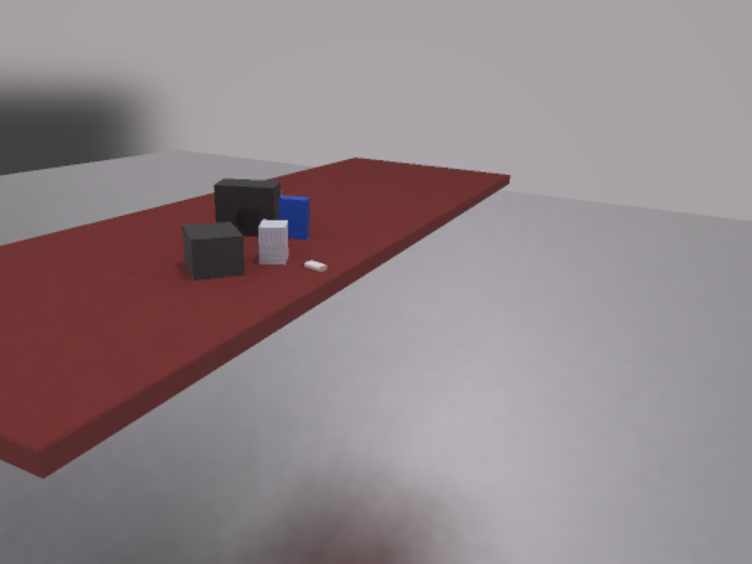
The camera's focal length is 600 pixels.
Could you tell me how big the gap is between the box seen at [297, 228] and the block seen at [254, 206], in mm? 8 mm.
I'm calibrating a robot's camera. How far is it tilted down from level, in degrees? 20 deg.
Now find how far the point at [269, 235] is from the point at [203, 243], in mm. 116 mm.
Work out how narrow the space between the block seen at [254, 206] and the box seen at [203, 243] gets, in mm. 136 mm.
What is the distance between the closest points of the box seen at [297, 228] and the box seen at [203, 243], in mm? 147 mm.
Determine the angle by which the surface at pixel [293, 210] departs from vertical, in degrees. 0 deg.
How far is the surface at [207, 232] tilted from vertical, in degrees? 88 deg.
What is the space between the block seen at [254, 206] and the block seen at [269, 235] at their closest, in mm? 108 mm.
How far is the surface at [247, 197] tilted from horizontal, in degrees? 90 deg.
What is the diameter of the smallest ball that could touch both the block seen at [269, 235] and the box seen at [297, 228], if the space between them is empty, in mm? 101 mm.
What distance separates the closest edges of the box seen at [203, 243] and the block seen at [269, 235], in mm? 35 mm.
